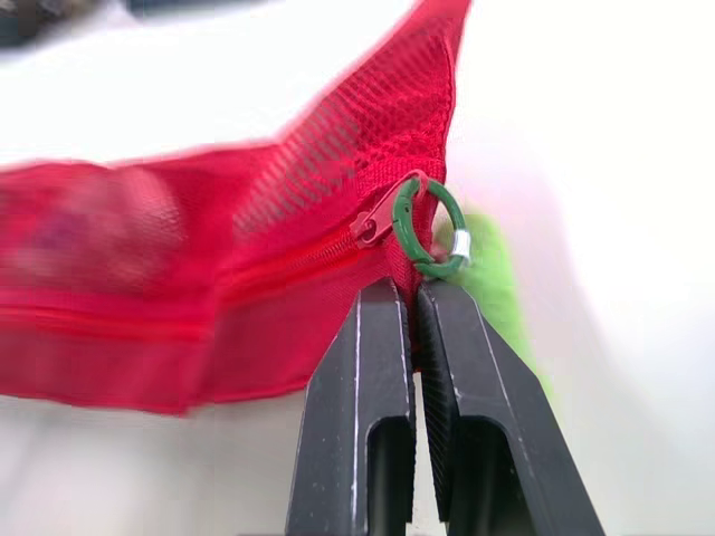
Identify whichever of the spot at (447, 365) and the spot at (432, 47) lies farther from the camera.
The spot at (432, 47)
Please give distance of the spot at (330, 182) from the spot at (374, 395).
About 0.092 m
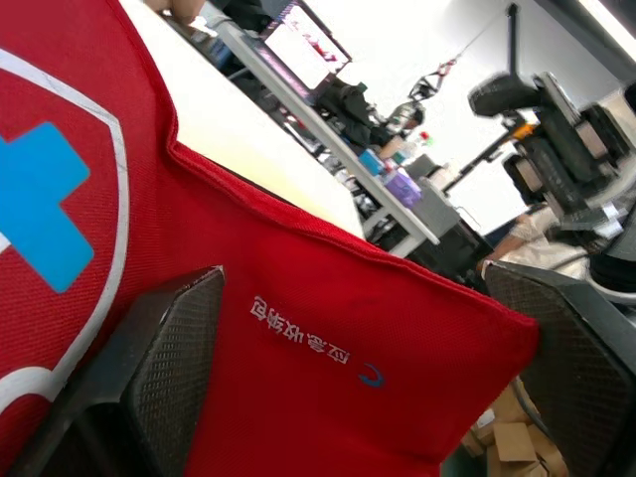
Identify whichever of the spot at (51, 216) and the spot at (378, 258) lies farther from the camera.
The spot at (378, 258)
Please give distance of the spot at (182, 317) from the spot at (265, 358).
About 0.038 m
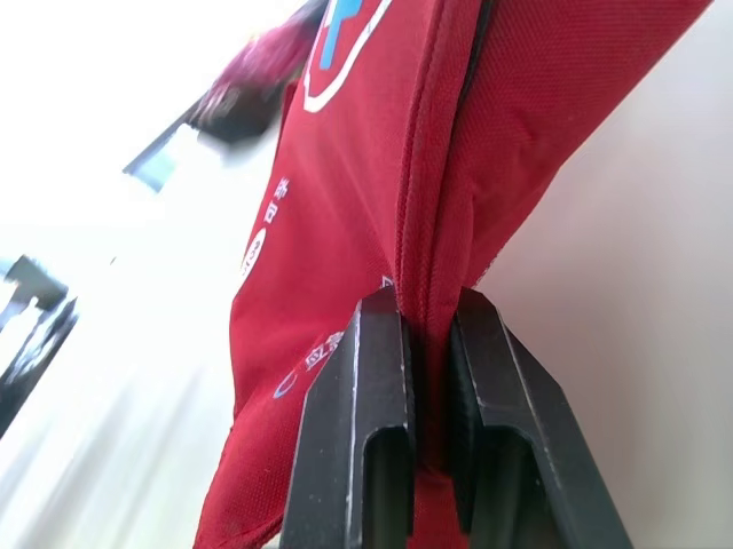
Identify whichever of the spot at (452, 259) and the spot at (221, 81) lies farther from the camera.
The spot at (221, 81)
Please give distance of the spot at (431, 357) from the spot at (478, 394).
About 0.012 m
